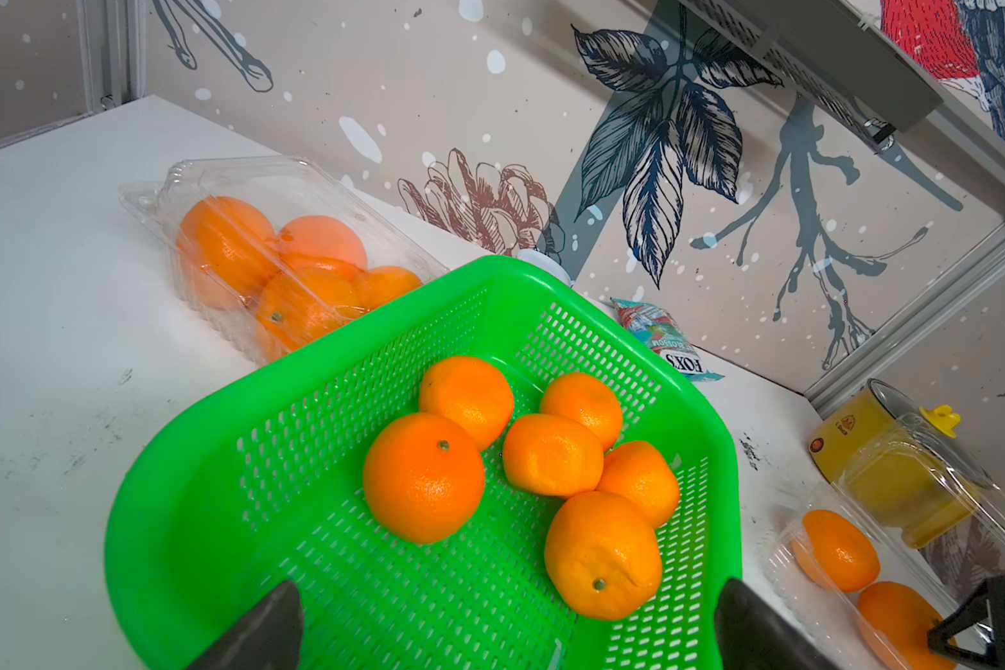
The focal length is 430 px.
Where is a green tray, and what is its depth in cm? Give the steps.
Position in the image: (441, 628)
Endpoints: (114, 504), (737, 500)
Size in the image = sqrt((737 - 114)^2 + (504 - 500)^2) = 623 px
Actual size: about 34.3 cm
Distance = focal length * actual size / size in the image = 430 * 34.3 / 623 = 23.7 cm
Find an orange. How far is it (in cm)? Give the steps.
Position in the image: (424, 476)
Endpoints: (379, 435), (465, 521)
Size in the image = sqrt((465 - 379)^2 + (521 - 435)^2) = 122 px
Actual size: about 7.1 cm
Distance = focal length * actual size / size in the image = 430 * 7.1 / 122 = 25.0 cm
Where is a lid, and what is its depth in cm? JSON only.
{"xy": [934, 433], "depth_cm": 56.5}
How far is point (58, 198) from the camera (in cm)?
34.4
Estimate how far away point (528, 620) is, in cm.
28.1
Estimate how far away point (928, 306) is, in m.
0.740
